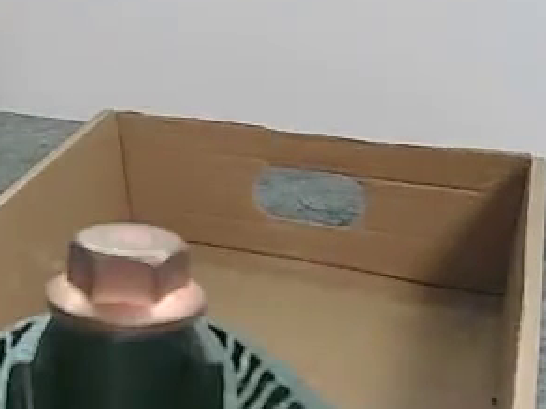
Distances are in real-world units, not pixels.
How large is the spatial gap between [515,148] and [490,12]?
7.7 centimetres

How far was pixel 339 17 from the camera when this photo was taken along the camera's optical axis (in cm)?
45.7

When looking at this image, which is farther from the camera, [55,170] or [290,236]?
[290,236]

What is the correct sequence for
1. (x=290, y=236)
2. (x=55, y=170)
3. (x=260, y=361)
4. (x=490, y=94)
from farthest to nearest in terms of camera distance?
1. (x=490, y=94)
2. (x=290, y=236)
3. (x=55, y=170)
4. (x=260, y=361)

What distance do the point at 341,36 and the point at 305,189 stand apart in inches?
3.42

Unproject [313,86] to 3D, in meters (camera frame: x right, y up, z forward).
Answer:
(0.023, 0.067, 0.481)

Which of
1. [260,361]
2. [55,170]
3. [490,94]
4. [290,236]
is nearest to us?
[260,361]

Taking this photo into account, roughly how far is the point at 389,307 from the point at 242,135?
0.10m

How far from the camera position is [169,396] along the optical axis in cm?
11.4

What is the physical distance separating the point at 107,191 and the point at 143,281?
0.899ft

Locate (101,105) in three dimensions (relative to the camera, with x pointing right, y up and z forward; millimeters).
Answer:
(-109, 63, 530)

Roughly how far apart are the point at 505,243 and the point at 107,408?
268 mm

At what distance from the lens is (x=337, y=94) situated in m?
0.48

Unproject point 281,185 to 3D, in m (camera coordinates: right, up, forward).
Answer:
(0.004, 0.010, 0.455)

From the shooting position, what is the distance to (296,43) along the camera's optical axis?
47.1cm

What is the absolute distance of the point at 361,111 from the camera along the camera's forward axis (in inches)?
18.89

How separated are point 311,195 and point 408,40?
98 mm

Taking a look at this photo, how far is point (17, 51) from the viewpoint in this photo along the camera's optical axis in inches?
20.75

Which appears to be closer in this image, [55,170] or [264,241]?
[55,170]

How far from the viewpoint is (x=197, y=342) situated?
115 millimetres

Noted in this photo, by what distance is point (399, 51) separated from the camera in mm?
456

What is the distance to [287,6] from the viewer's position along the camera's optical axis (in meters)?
0.46
